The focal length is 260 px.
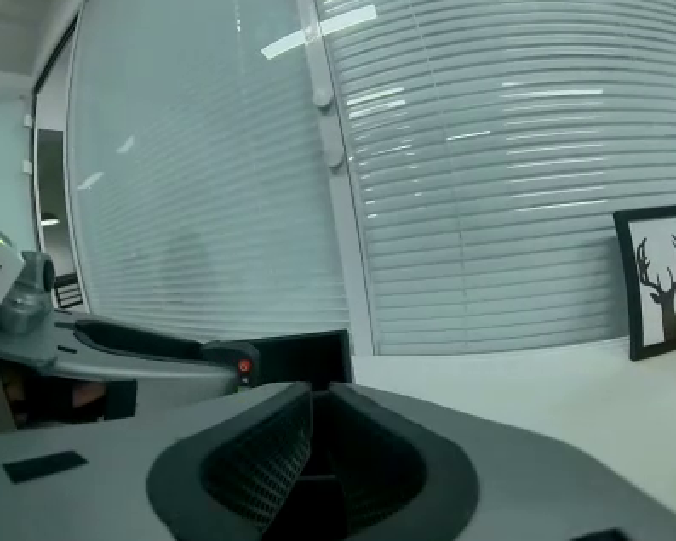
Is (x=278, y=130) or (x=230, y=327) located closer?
(x=278, y=130)

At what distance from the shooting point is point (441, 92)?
329 millimetres

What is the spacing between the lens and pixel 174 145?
0.495m

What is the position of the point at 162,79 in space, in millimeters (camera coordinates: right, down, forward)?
(-434, -484, 469)

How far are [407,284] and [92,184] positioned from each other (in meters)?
1.040

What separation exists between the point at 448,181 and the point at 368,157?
0.128 metres

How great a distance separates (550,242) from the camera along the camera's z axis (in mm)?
329

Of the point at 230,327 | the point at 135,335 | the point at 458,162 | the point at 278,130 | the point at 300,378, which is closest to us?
the point at 135,335

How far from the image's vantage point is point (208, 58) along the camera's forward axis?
422mm

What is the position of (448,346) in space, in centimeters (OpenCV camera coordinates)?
(18.5, 12.6, 40.7)

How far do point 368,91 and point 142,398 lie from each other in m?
0.458

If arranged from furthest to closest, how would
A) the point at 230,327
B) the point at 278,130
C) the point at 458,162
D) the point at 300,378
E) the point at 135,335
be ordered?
the point at 230,327 > the point at 278,130 > the point at 458,162 > the point at 300,378 > the point at 135,335

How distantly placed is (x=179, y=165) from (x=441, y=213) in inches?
21.87

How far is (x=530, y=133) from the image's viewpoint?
0.305 meters

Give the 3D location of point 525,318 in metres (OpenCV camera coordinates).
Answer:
(0.297, 0.078, 0.362)

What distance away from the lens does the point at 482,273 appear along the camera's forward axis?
1.214 ft

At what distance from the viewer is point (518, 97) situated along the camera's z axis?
29.7 cm

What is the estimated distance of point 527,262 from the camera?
346mm

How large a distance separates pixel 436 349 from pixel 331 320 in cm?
19.0

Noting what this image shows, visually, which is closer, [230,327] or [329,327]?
[329,327]

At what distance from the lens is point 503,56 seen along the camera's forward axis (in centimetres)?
28.7

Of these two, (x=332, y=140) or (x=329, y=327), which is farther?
(x=329, y=327)

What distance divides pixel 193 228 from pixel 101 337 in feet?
1.509
